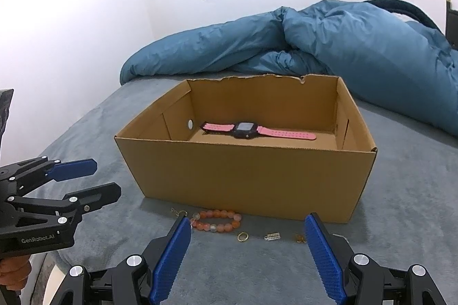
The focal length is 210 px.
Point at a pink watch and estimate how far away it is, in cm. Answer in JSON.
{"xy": [244, 130], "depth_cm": 38.8}
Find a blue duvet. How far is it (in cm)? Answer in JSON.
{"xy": [402, 66], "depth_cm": 31.6}
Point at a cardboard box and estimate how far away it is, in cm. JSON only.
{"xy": [177, 162], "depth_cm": 22.0}
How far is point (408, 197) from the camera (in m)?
0.245
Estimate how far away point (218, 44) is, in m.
0.659
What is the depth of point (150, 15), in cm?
163.2
